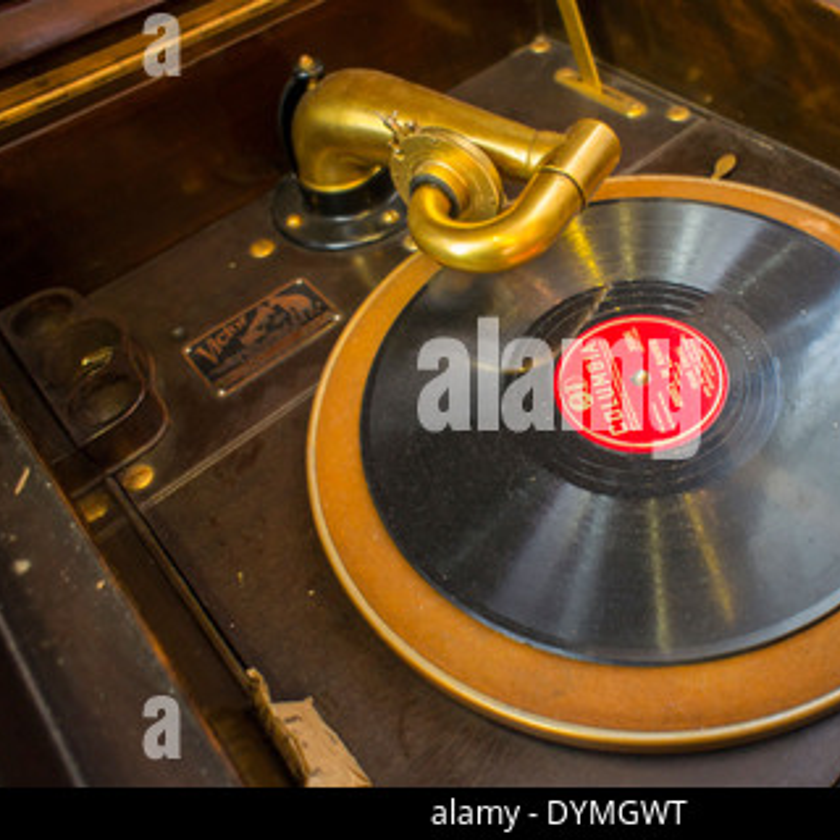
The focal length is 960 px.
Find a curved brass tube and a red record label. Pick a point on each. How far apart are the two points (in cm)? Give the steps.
Curved brass tube: at (450, 166), depth ≈ 41.0 cm
Red record label: at (641, 384), depth ≈ 43.8 cm
Difference in the image plane ≈ 12.4 cm
Depth difference = 43.8 − 41.0 = 2.8 cm
Distance = √(difference in the image plane² + depth difference²) = √(12.4² + 2.8²) = 12.7 cm
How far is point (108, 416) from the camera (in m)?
0.435
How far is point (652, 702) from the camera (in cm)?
35.0
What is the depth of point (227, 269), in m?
0.522
